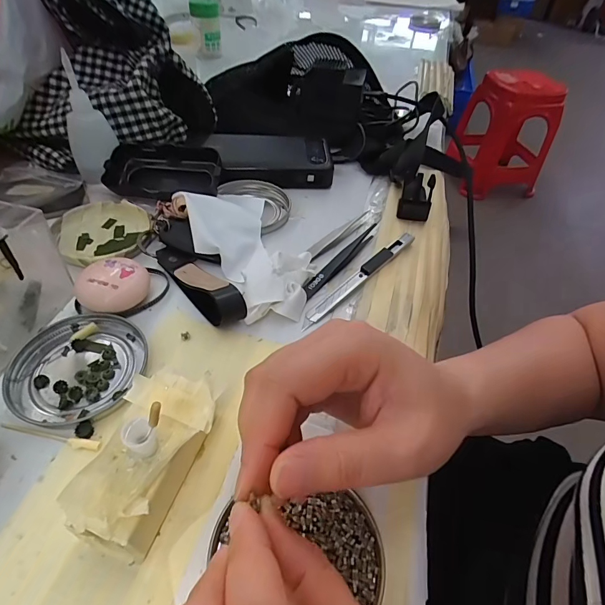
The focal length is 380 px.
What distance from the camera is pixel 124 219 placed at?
1.141 feet

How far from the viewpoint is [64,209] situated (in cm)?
34.3

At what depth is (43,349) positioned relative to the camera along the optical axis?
25.3 cm

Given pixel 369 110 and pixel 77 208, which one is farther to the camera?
pixel 369 110

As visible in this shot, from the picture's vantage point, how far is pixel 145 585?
174mm

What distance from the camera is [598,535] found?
0.185m

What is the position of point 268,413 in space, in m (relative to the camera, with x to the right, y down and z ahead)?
(-0.013, 0.042, 0.146)

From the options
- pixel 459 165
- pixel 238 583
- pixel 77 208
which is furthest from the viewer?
pixel 459 165

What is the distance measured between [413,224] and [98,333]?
280mm

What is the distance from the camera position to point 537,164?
75.58 inches

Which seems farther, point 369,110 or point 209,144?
point 369,110

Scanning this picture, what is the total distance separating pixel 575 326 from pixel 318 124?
0.358 meters

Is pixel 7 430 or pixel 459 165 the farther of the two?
pixel 459 165

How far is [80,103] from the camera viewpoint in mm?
341

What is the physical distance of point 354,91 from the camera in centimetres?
47.3

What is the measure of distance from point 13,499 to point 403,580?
197 mm

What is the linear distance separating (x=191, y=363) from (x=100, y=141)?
24.9 centimetres

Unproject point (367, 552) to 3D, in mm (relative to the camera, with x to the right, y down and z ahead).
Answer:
(31, 119, 182)

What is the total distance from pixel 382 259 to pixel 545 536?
0.223 metres

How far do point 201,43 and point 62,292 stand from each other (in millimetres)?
574

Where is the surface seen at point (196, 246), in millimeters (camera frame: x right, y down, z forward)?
(-85, -45, 307)

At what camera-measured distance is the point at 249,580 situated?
10.9cm

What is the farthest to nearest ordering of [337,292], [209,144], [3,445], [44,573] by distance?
[209,144] → [337,292] → [3,445] → [44,573]
